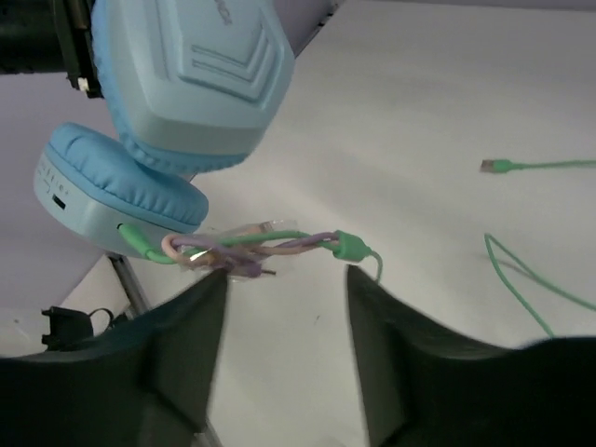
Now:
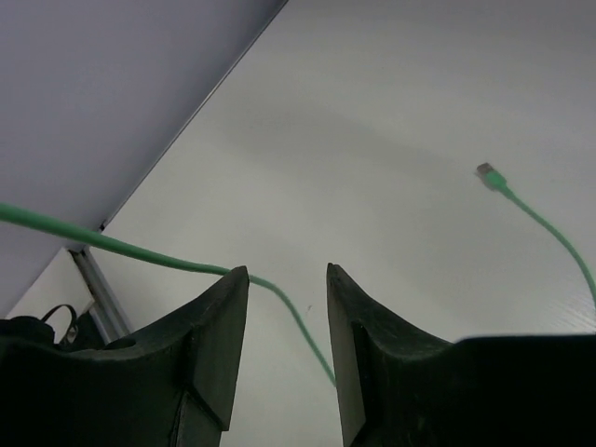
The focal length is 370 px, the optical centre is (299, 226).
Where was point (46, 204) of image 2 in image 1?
hidden
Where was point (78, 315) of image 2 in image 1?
[115, 316]
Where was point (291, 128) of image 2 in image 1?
[310, 155]
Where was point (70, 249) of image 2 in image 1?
[110, 256]
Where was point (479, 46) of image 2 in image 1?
[479, 86]
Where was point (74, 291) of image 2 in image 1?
[111, 294]
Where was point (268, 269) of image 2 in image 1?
[284, 282]
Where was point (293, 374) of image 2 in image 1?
[302, 376]
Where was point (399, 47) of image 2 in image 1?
[409, 84]
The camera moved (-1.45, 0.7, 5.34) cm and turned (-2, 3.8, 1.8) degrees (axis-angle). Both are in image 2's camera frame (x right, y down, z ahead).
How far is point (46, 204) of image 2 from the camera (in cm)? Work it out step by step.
In image 1: hidden, so can't triangulate
Depth ≈ 64.3 cm
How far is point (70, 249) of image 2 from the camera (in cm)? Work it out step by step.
In image 1: (110, 256)
Lens distortion: small
With the camera's turn undone = (110, 256) rotated by (2, -3.8, -1.8) degrees = (79, 250)
Parallax in x = 79 - 70 = 9 px, too small to triangulate
Depth ≈ 68.3 cm
